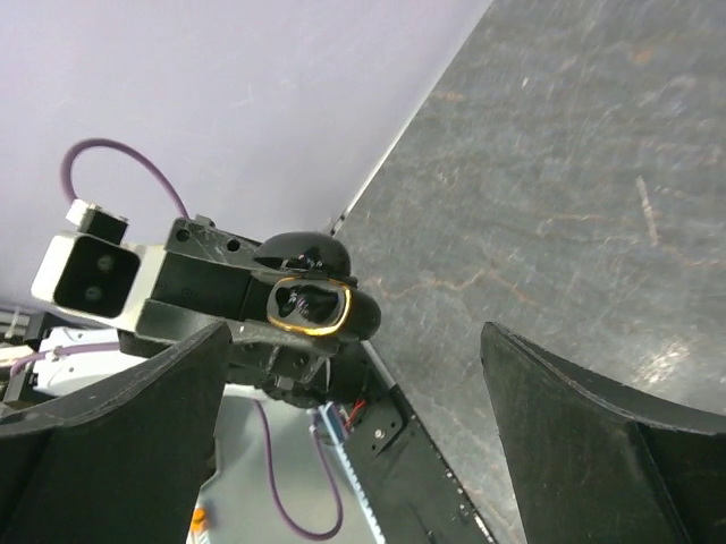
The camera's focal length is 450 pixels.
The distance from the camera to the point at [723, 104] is 37.0 cm.
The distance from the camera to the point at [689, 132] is 38.3 cm.
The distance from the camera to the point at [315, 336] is 18.0 cm.
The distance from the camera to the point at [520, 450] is 11.5 cm.
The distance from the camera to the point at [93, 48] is 52.6 cm.
